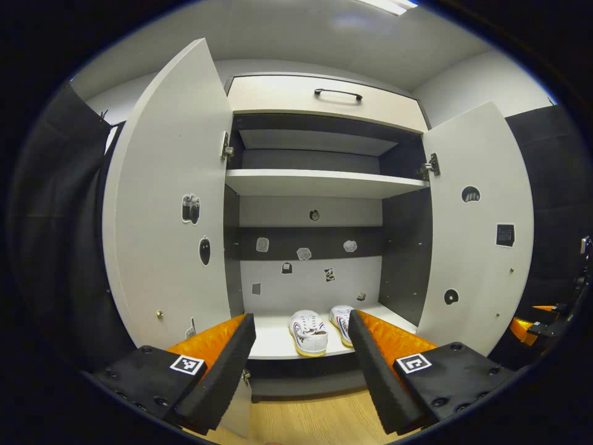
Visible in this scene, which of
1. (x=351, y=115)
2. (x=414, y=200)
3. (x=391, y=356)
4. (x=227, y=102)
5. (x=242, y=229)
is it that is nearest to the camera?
(x=391, y=356)

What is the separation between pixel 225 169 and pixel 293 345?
1.553ft

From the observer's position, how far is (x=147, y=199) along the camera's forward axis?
122mm

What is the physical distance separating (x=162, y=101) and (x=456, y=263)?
0.549m

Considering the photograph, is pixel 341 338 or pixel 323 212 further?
pixel 323 212

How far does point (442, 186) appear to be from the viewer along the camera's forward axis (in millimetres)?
364

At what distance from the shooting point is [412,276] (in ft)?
1.591

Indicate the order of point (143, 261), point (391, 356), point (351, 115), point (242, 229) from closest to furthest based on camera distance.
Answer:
point (391, 356)
point (143, 261)
point (351, 115)
point (242, 229)

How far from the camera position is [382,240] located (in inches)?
26.34

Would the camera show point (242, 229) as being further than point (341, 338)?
Yes

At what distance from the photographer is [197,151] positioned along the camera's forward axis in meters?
0.215

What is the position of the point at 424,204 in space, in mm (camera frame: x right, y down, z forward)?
(340, -56, 447)

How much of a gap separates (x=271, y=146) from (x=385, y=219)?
0.486m

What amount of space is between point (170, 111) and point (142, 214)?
0.372 ft

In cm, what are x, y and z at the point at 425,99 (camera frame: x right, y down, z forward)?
(108.8, -118.6, 108.5)

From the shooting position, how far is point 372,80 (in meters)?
1.203

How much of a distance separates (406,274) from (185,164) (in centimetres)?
61.8

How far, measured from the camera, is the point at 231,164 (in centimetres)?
43.6

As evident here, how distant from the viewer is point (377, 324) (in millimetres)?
112

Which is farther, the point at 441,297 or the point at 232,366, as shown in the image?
the point at 441,297

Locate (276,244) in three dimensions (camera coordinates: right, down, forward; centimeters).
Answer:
(-6.5, 8.0, 62.8)

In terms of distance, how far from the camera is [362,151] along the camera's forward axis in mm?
635

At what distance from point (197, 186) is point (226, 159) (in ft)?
0.517
